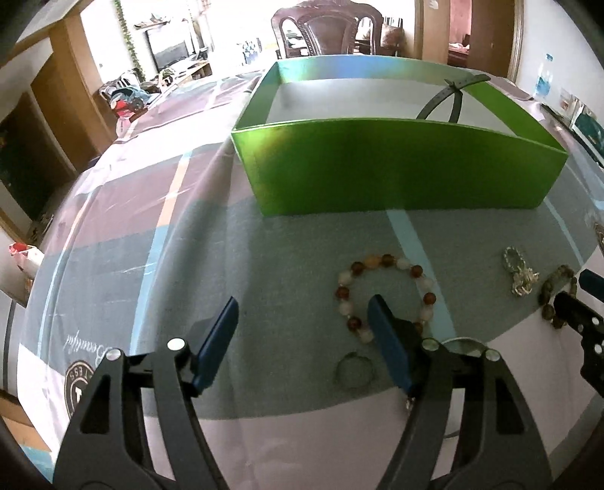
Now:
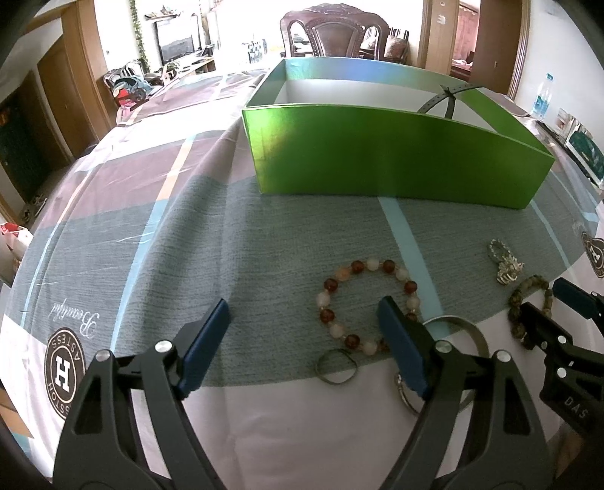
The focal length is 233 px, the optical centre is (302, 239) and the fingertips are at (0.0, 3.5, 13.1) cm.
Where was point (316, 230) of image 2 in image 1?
[322, 253]
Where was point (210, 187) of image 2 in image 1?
[210, 211]
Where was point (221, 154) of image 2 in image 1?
[218, 173]
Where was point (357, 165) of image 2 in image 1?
[361, 180]
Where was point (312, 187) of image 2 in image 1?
[315, 205]
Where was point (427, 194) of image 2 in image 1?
[437, 203]
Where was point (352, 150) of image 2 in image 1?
[354, 165]
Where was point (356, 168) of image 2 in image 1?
[360, 183]
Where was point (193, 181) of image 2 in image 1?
[191, 206]
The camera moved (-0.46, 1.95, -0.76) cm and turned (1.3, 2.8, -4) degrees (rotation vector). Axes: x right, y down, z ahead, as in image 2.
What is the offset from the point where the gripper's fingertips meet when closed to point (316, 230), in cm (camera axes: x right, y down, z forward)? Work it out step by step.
In image 1: (322, 253)
Lens distortion: small
Without the rotation = (322, 253) rotated by (-1.3, -2.8, 4) degrees = (309, 259)
Disparity in y = 259 − 230 = 29 px
Pixels from centre = 259 − 239 = 20 px
Depth = (focal length × move down − pixels from centre × move ahead) / disparity = (233 × 1.95 − 20 × (-0.76)) / 29 = (454.35 − (-15.2)) / 29 = 469.55 / 29 = 16.2 cm
Right of the camera = (x − centre x) × depth / focal length = (316 − 302) × 16.2 / 233 = 1.0 cm
Down from the camera = (y − centre y) × depth / focal length = (230 − 239) × 16.2 / 233 = -0.6 cm
Offset = (right, down, depth) − fingertips = (1.0, -0.6, 16.2) − (0.0, 3.5, 13.1) = (1.0, -4.1, 3.1) cm
Between the fingers? no
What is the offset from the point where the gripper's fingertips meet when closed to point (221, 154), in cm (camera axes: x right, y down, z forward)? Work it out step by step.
In image 1: (218, 173)
Lens distortion: too large to triangulate
Depth ≈ 19.9 cm
Right of the camera ≈ -7.7 cm
Down from the camera ≈ -8.0 cm
Offset = (right, down, depth) − fingertips = (-7.7, -8.0, 19.9) − (0.0, 3.5, 13.1) = (-7.7, -11.5, 6.8) cm
Between the fingers? no
